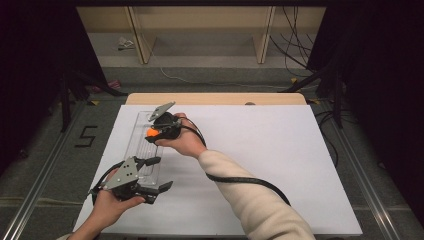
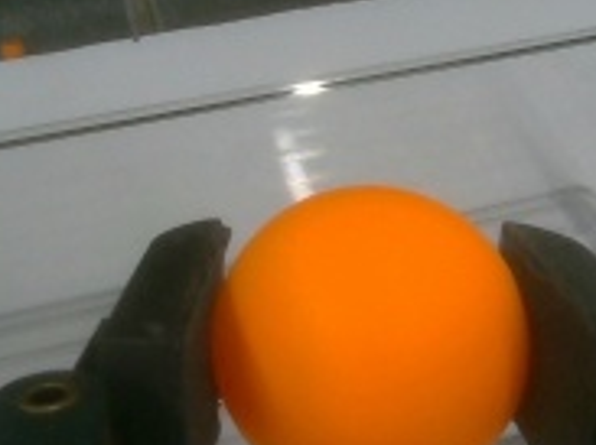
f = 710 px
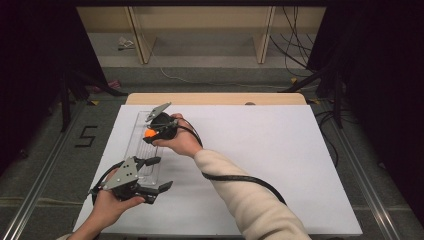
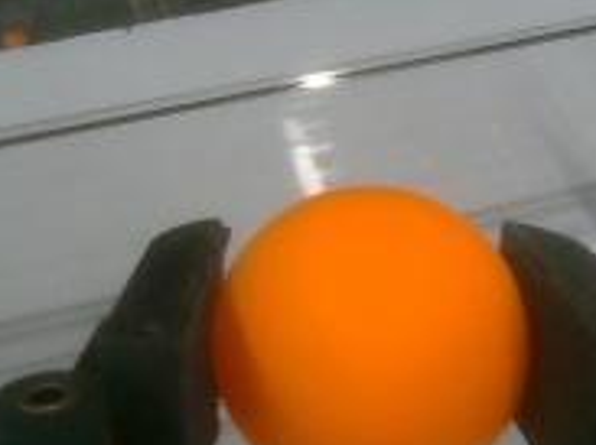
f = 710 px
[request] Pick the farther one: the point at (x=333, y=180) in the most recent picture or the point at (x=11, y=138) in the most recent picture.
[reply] point at (x=333, y=180) in the most recent picture
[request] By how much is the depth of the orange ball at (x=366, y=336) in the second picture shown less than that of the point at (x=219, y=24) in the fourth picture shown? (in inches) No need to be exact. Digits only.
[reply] 8
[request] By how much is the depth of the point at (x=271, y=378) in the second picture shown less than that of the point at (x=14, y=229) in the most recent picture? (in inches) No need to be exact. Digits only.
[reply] 6
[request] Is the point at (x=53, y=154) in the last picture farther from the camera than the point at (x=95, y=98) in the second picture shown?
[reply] Nope
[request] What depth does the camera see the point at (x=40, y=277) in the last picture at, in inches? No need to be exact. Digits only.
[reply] 8
